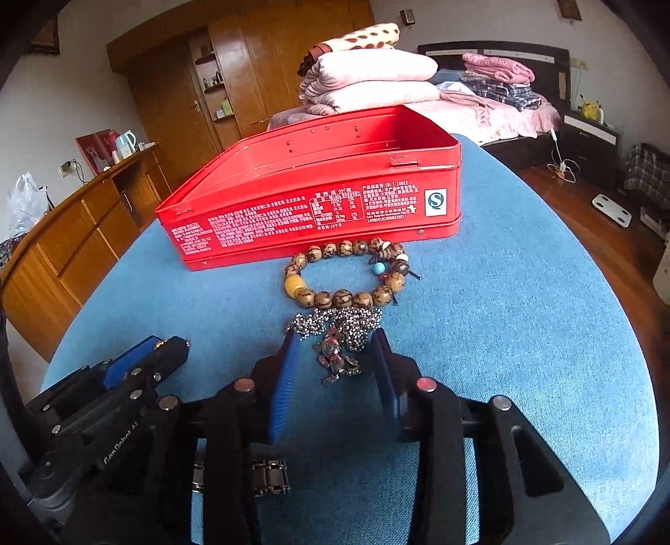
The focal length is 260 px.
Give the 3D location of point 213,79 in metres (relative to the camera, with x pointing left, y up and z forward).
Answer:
(1.583, 2.527, 2.330)

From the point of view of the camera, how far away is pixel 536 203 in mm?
186

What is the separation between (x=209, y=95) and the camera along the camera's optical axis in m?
2.49

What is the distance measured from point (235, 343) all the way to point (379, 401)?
3.60 inches

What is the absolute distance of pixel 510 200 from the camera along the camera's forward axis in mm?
195

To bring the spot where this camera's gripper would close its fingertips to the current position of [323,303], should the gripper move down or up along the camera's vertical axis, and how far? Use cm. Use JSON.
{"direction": "up", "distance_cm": 2.1}

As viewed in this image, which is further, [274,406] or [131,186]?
[131,186]

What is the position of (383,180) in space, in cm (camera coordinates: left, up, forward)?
(-3.0, 5.8, 15.0)

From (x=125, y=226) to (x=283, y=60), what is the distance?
289.1 cm

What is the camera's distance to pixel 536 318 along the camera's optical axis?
0.11 meters

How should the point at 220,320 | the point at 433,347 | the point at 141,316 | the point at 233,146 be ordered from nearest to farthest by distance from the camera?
the point at 433,347
the point at 220,320
the point at 141,316
the point at 233,146

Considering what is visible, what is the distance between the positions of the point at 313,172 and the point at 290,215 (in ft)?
0.12

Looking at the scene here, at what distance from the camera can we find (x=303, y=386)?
0.12 meters

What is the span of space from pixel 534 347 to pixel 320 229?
15.3 cm

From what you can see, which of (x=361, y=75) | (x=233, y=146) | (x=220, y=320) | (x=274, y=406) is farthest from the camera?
(x=361, y=75)

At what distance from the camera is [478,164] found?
263mm

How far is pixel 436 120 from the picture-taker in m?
0.90

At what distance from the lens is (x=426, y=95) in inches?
40.77

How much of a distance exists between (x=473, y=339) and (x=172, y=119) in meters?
4.11

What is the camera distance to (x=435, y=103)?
988 mm

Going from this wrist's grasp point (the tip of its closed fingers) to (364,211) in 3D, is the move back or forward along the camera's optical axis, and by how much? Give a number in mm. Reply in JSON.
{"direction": "forward", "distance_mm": 36}

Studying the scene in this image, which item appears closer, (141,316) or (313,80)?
(141,316)

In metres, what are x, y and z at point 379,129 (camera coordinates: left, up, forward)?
(-0.062, 0.203, 0.316)

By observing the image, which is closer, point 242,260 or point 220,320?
point 220,320

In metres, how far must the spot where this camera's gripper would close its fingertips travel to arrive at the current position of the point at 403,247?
0.09

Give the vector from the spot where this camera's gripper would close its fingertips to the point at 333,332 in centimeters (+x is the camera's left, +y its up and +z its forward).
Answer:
(0.2, 0.6, 0.3)

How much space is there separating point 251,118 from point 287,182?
133.83 inches
